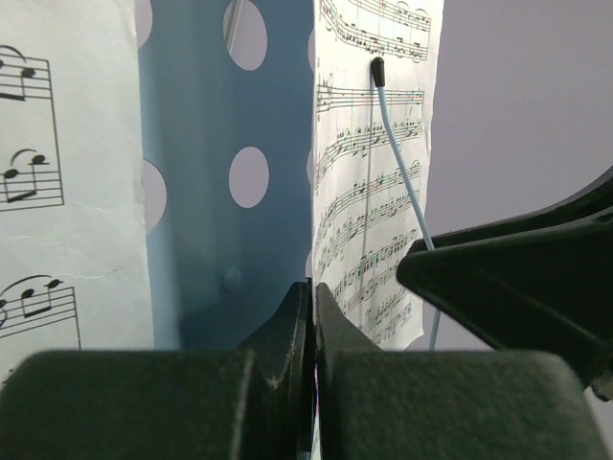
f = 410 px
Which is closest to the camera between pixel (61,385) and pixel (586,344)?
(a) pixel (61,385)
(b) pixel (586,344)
a
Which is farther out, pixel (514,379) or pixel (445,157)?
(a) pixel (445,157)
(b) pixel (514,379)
a
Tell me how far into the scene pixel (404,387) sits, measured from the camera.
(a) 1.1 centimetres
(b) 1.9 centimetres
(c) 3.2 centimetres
c
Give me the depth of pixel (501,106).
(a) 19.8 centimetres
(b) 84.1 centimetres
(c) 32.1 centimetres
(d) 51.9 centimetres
d
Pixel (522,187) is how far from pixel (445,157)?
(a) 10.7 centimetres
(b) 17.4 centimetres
a
